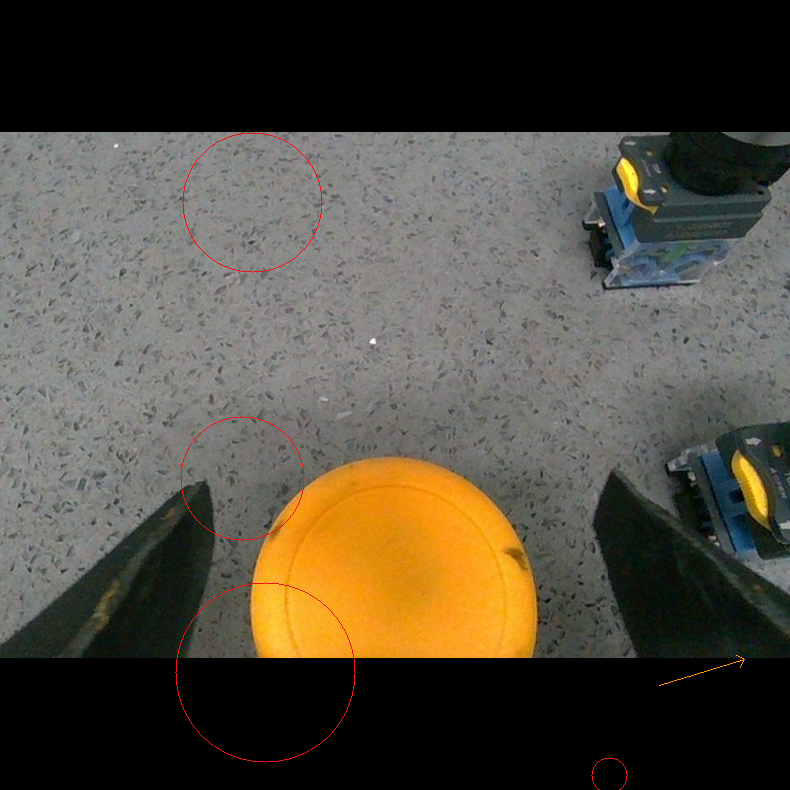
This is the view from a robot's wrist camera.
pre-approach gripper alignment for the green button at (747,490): 3.0 inches right / 0.5 inches down
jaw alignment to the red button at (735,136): 3.3 inches right / 2.0 inches up
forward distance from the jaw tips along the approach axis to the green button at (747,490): 0.4 inches
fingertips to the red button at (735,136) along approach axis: 2.5 inches
